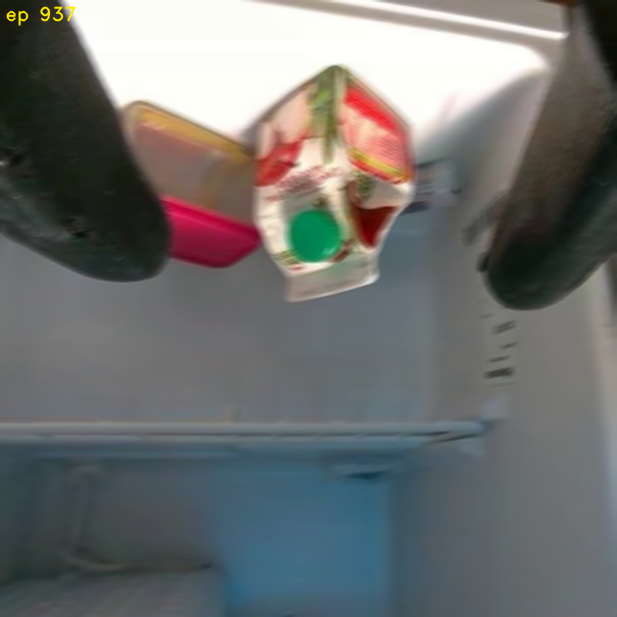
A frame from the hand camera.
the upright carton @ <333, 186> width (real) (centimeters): 9.0
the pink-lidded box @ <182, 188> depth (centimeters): 29.8
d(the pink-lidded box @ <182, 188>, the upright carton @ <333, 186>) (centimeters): 9.1
